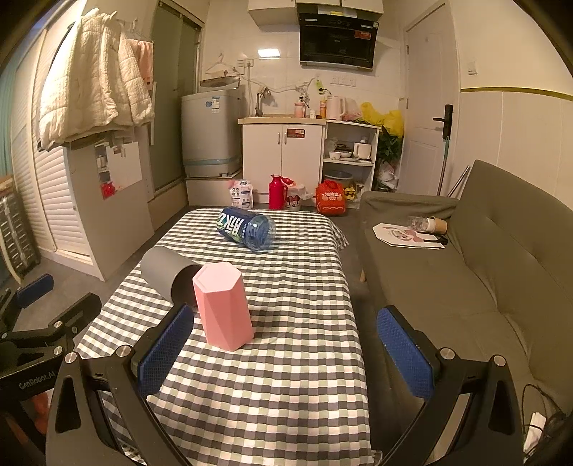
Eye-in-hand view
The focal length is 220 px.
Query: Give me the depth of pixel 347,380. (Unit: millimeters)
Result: 206
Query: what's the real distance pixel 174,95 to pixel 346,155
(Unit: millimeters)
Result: 1724
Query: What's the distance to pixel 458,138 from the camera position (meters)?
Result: 0.960
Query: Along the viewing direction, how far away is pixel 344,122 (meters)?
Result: 1.688
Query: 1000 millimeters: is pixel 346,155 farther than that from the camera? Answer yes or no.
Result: Yes.
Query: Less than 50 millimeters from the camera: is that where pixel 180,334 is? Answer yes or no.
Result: No.
